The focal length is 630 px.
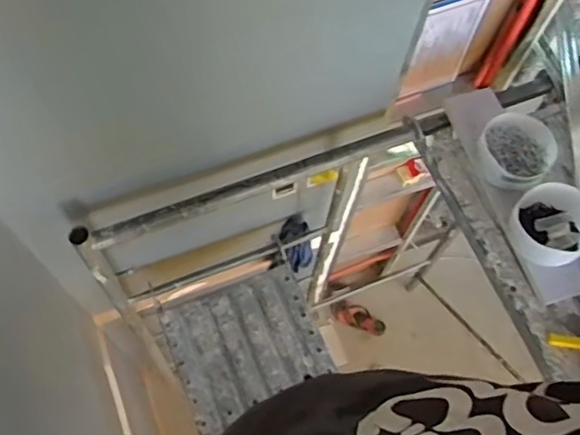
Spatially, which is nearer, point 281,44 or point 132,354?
point 281,44

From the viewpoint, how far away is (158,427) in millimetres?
2696

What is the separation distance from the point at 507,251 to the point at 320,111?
0.544 meters

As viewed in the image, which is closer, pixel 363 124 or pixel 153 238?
pixel 363 124

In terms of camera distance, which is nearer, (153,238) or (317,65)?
(317,65)

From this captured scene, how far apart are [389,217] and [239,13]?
1.302m

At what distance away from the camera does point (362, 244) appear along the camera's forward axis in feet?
8.424

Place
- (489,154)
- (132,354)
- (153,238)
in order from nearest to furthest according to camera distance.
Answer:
(489,154), (153,238), (132,354)

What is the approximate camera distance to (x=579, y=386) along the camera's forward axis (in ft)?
1.279

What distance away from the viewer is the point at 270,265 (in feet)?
6.738

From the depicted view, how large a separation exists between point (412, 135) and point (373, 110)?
0.384 feet

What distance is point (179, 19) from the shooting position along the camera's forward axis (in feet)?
4.624

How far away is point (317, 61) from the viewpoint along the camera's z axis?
146.1cm

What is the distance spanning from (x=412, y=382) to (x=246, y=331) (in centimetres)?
125.6

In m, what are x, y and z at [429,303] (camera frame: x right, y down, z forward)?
(0.616, 0.384, 2.806)

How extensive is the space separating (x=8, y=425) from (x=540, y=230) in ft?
3.251

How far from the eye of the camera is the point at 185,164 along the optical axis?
62.03 inches

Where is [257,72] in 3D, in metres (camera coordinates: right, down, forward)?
(-0.077, -0.346, 1.498)

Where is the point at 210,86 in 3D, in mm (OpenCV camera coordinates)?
(-192, -317, 1508)

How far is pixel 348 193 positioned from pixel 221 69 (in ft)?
1.705

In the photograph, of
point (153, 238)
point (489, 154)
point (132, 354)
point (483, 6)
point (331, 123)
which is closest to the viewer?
point (489, 154)

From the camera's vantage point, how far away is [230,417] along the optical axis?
61.37 inches

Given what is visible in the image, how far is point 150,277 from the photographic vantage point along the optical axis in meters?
1.836
